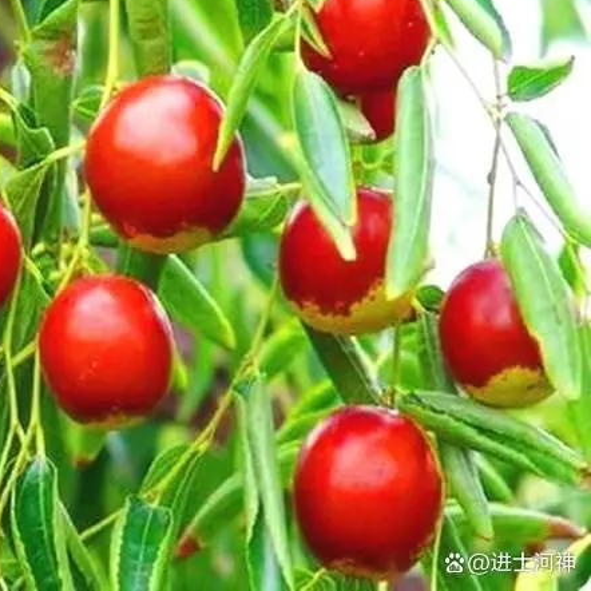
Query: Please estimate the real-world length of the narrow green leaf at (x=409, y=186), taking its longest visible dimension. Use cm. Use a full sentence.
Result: The estimated length of the narrow green leaf at (x=409, y=186) is 4.2 cm.
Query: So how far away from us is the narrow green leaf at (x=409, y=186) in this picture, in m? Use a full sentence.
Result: The narrow green leaf at (x=409, y=186) has a depth from the camera of 0.678 m.
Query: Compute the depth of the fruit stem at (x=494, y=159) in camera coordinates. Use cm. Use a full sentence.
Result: Along the camera's viewing axis, the fruit stem at (x=494, y=159) is 70.6 cm out.
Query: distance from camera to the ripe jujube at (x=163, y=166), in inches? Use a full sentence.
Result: From the lens, the ripe jujube at (x=163, y=166) is about 27.4 in away.
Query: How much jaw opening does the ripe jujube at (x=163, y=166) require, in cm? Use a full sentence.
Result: The span of the ripe jujube at (x=163, y=166) from edge to edge is 3.1 cm.
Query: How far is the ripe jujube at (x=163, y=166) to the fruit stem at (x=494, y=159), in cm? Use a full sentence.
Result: The ripe jujube at (x=163, y=166) and the fruit stem at (x=494, y=159) sit about 6.5 cm from each other.
